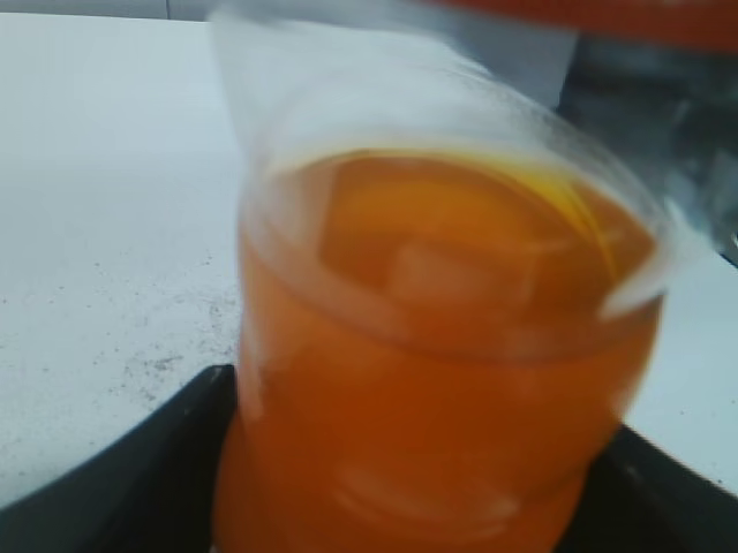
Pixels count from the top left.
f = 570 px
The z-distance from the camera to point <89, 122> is 29.0 cm.
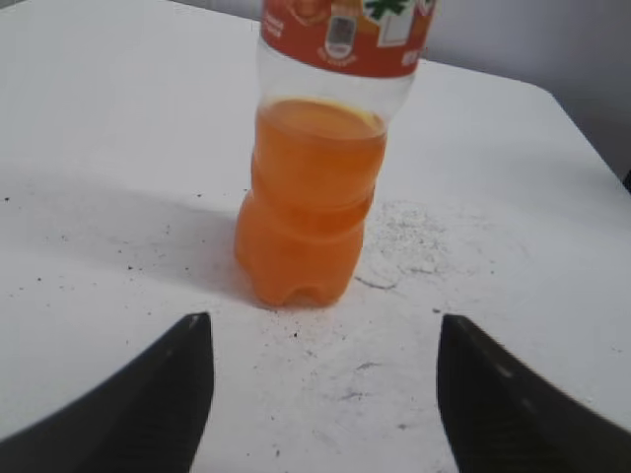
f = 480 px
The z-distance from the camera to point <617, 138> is 64.2 cm.
